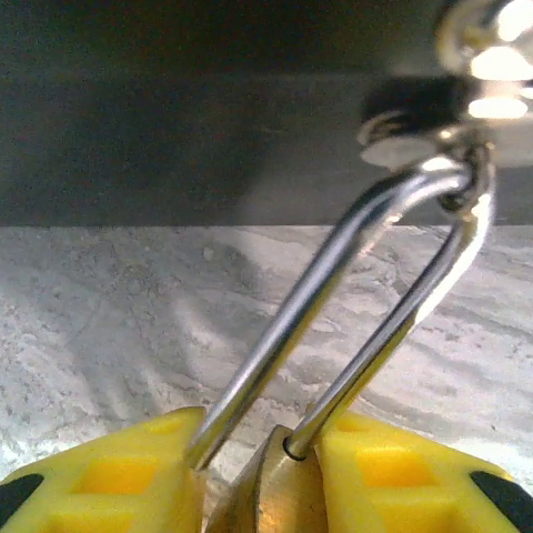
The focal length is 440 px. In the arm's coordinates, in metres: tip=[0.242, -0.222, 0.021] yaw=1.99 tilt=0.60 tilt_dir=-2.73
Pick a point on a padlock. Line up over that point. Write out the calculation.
Padlock: pixel (268, 489)
Going straight down, the gripper lands at: (252, 431)
Gap right in the picture ≈ 0.003 m
Gap up in the picture ≈ -0.006 m
Picture right, in the arm's axes = (cos(yaw), sin(yaw)) = (cos(1.99), sin(1.99)) = (-0.407, 0.913)
Picture up, in the arm's axes = (-sin(yaw), cos(yaw)) = (-0.913, -0.407)
Move = gap right × picture right + gap up × picture up = 0.003 × (-0.407, 0.913) + (-0.006) × (-0.913, -0.407) = (0.004, 0.005) m
New position = tip + move = (0.242, -0.222) + (0.004, 0.005) = (0.246, -0.217) m
Length of the move = √(0.004² + 0.005²) = 0.006 m
Lined up before moving (within 0.02 m)? 0.006 < 0.02, so yes
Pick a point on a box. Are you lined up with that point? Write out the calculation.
Box: pixel (163, 133)
Going straight down, the gripper lands at: (252, 431)
Gap right in the picture ≈ -0.011 m
Gap up in the picture ≈ 0.047 m
Picture right, in the arm's axes = (cos(yaw), sin(yaw)) = (cos(1.99), sin(1.99)) = (-0.407, 0.913)
Picture up, in the arm's axes = (-sin(yaw), cos(yaw)) = (-0.913, -0.407)
Move = gap right × picture right + gap up × picture up = -0.011 × (-0.407, 0.913) + 0.047 × (-0.913, -0.407) = (-0.038, -0.029) m
New position = tip + move = (0.242, -0.222) + (-0.038, -0.029) = (0.204, -0.251) m
Length of the move = √((-0.038)² + (-0.029)²) = 0.048 m
Lined up (within 0.02 m)? 0.048 ≥ 0.02, so no
